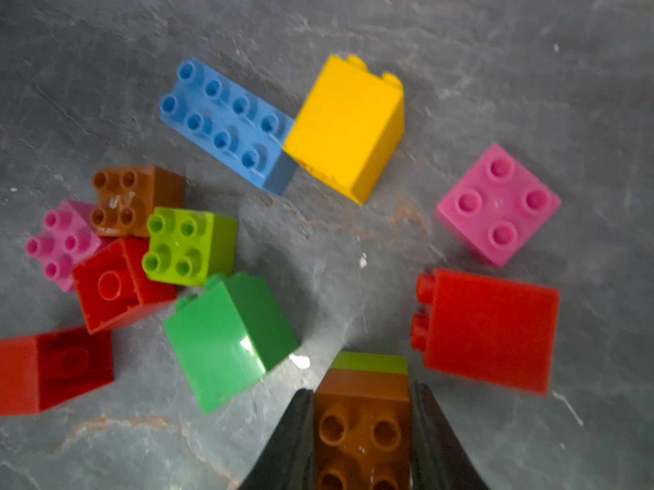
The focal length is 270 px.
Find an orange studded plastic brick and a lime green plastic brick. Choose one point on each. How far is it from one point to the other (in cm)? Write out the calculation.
Orange studded plastic brick: pixel (360, 428), depth ≈ 8.5 cm
Lime green plastic brick: pixel (371, 362), depth ≈ 11.6 cm
Offset across the image ≈ 0.8 cm
Depth offset = 11.6 − 8.5 = 3.1 cm
Distance = √(offset across the image² + depth offset²) = √(0.8² + 3.1²) = 3.2 cm
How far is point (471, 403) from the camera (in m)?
0.12
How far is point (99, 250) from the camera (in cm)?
12.6
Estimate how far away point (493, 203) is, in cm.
10.4
